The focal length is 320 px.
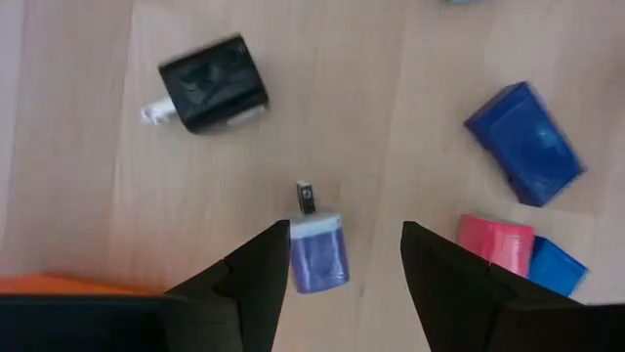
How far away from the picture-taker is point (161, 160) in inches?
6.53

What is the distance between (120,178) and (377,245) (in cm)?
14.4

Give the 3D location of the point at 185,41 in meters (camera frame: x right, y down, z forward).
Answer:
(-0.068, -0.072, 0.164)

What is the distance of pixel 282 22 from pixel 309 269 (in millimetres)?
128

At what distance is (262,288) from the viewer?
2.84 inches

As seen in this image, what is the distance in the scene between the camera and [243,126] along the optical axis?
170mm

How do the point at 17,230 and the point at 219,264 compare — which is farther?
the point at 17,230

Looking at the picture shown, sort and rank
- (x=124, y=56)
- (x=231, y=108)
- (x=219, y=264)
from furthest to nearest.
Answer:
1. (x=124, y=56)
2. (x=231, y=108)
3. (x=219, y=264)

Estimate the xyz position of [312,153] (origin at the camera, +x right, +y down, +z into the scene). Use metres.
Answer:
(-0.002, -0.015, 0.175)

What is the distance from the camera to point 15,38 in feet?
0.509

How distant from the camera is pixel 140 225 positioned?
0.166m

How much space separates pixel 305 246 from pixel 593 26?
216 millimetres

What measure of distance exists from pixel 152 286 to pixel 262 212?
7.1 centimetres

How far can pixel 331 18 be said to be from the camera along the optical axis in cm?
17.2

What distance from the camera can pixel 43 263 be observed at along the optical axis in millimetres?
162

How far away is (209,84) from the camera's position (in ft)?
0.447

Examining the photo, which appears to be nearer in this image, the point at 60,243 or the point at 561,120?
the point at 60,243
